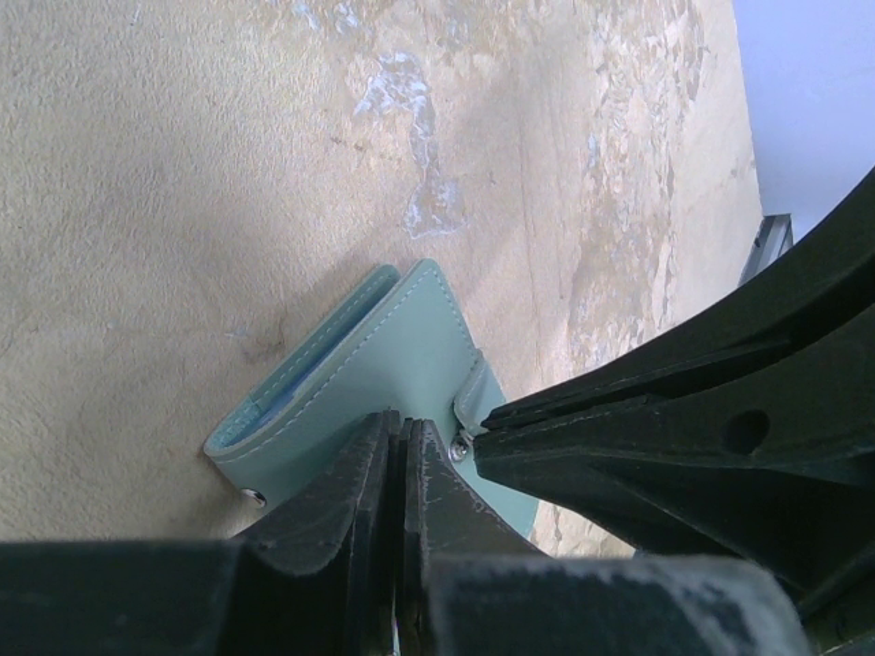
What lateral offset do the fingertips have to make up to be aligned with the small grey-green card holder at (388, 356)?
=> 0.4cm left
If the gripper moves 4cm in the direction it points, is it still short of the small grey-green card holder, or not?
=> nope
